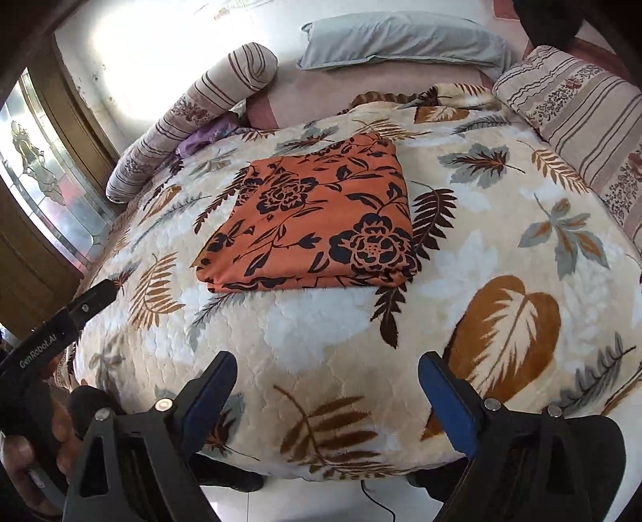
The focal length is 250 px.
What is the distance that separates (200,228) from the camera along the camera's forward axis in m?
0.40

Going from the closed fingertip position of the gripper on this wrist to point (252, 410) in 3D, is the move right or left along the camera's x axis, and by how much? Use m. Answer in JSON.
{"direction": "left", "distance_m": 0.065}

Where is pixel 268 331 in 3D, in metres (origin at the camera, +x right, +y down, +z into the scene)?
(-0.055, 0.047, 0.231)

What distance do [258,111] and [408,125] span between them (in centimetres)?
44.0

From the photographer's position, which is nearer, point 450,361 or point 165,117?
point 450,361

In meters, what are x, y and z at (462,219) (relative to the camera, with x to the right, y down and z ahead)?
(0.163, -0.076, 0.255)

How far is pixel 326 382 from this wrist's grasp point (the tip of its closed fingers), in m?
0.07

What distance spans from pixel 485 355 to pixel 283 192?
28.9cm

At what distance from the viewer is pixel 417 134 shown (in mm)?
394

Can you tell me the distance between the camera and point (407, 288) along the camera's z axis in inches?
8.64

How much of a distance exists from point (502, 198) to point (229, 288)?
0.37 meters

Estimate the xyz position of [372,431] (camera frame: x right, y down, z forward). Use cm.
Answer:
(3.7, 11.4, 16.4)

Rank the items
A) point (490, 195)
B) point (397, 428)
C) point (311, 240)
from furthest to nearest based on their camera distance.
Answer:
point (490, 195) > point (311, 240) > point (397, 428)

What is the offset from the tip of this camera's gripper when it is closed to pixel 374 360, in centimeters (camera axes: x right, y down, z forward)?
(3.9, 2.6, 6.0)

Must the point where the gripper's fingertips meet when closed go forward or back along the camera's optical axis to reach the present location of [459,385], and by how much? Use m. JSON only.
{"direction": "back", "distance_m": 0.052}

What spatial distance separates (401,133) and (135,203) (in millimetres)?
809

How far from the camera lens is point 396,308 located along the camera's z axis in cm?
21.0

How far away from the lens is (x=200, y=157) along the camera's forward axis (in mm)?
607

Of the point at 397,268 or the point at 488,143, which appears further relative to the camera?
the point at 488,143

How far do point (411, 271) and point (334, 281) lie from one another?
0.07 meters

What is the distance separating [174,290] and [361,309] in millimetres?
271

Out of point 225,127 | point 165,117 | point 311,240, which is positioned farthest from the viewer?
point 225,127

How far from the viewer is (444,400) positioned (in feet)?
0.26

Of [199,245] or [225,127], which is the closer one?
[199,245]

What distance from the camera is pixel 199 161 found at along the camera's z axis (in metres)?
0.60

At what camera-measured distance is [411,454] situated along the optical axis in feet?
0.49

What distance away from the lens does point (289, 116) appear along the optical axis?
576 millimetres
